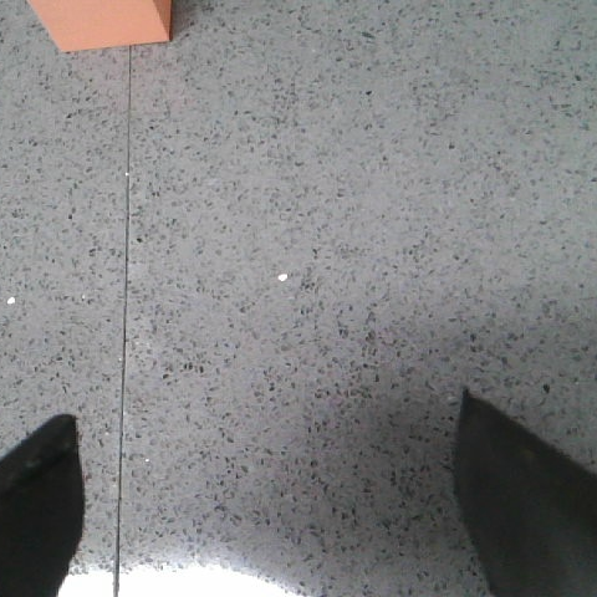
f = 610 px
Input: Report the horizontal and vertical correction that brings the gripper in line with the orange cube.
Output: Left 0.096 metres; up 0.084 metres
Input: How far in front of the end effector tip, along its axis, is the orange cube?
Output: ~0.240 metres
